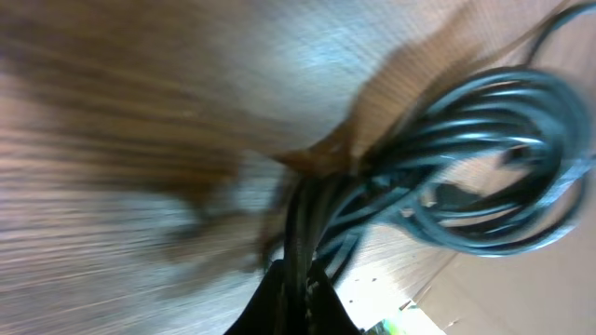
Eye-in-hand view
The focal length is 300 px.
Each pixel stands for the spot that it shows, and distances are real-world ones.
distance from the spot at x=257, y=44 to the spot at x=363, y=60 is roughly 0.038 metres
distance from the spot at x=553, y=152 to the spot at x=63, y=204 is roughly 0.184 metres
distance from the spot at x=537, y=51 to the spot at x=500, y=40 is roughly 0.065 metres
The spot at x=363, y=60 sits 0.092 metres from the camera.
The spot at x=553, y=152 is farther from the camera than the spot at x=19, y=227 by 0.077 metres.
